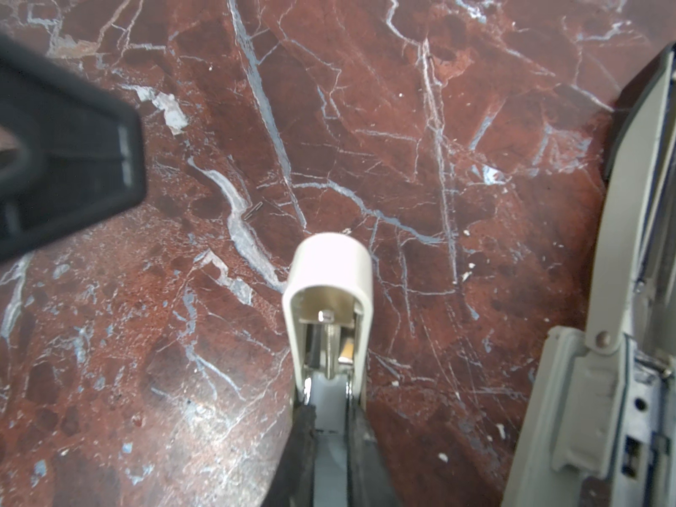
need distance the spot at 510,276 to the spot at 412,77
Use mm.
roughly 117 mm

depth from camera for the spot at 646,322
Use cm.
roughly 10.4 cm

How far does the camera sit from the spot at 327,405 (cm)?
roughly 9.8 cm

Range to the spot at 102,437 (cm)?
roughly 11.9 cm

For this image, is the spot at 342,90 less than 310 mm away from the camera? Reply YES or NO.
YES

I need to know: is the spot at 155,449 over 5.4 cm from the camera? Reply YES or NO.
YES

